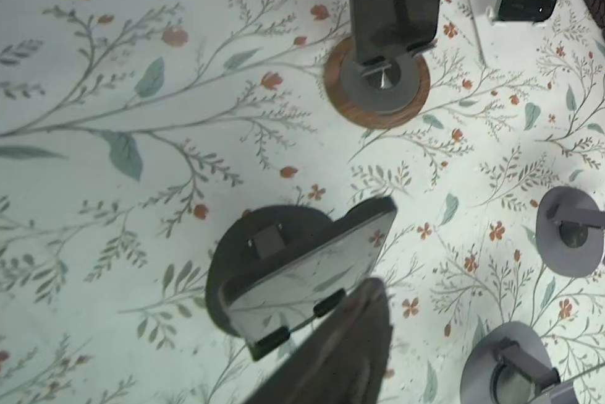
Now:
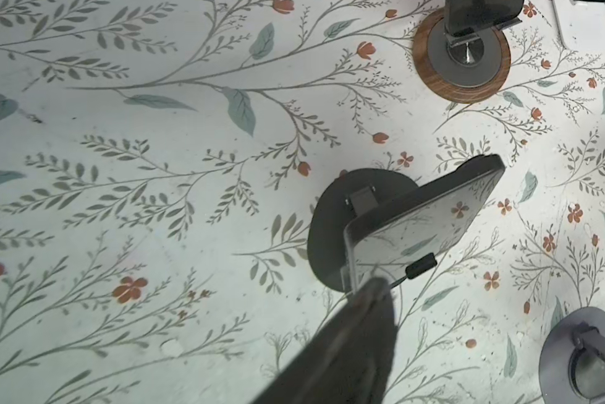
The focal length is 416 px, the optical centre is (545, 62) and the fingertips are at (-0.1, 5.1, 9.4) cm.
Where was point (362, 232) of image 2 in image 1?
[242, 285]
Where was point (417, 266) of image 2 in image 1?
[326, 304]
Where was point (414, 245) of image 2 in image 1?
[328, 280]
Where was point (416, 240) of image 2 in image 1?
[330, 275]
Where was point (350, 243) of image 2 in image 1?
[224, 300]
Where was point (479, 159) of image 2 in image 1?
[373, 201]
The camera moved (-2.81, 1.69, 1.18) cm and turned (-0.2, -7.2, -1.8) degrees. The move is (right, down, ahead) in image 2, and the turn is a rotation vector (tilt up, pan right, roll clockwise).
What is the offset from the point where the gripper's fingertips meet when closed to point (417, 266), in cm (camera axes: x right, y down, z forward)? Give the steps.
Match in image 1: (326, 304)
Lens distortion: small
With the camera's turn undone = (326, 304) rotated by (0.2, 7.2, 1.8) degrees = (382, 283)
Parallax in x = 382 - 417 = -35 px
Pixels from centre = 382 - 545 = -163 px
Depth = (focal length · move right - pixels from centre · move ahead) / parallax = (416 · (-2.81) - (-163) · 1.18) / (-35) = (-1168.96 - (-192.34)) / (-35) = -976.62 / (-35) = 27.9 cm
Right of the camera ≈ -8.6 cm
Down from the camera ≈ 12.8 cm
Offset = (right, down, depth) - fingertips = (-8.6, 12.8, 27.9) - (-0.1, 5.1, 9.4) = (-8.5, 7.7, 18.5) cm
Between the fingers? no
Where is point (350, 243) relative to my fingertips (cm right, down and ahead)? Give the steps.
Match in image 1: (224, 300)
Lens distortion: small
With the camera's turn undone = (224, 300) rotated by (0.2, 7.2, 1.8) degrees = (294, 270)
Parallax in x = 294 - 350 = -56 px
Pixels from centre = 294 - 545 = -251 px
Depth = (focal length · move right - pixels from centre · move ahead) / parallax = (416 · (-2.81) - (-251) · 1.18) / (-56) = (-1168.96 - (-296.18)) / (-56) = -872.78 / (-56) = 15.6 cm
Right of the camera ≈ -7.3 cm
Down from the camera ≈ 6.4 cm
Offset = (right, down, depth) - fingertips = (-7.3, 6.4, 15.6) - (-0.1, 5.1, 9.4) = (-7.2, 1.3, 6.2) cm
Between the fingers? no
